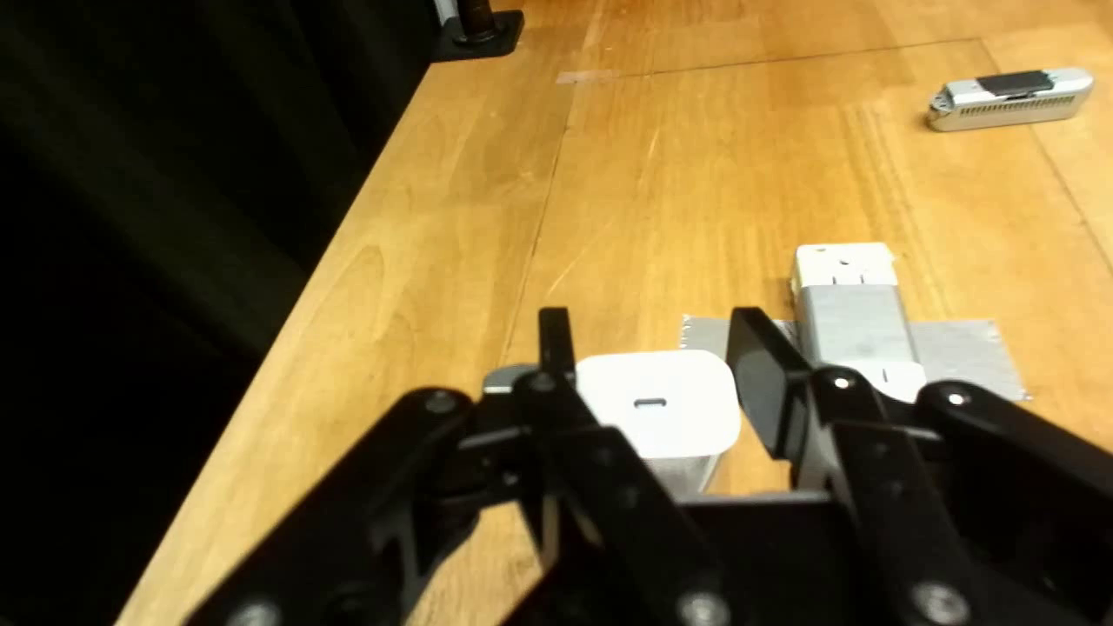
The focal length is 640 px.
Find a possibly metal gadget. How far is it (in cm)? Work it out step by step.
Pixel: (1008, 102)
Edge pixels: (1007, 73), (1013, 124)
Size in the image = sqrt((1013 - 1007)**2 + (124 - 73)**2) = 51 px
Actual size ~ 3.3 cm
Distance from the camera = focal length * actual size / size in the image = 640 * 3.3 / 51 = 41.4 cm
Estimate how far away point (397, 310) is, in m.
0.401
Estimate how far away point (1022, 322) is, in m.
0.317
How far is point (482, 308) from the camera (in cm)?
39.0
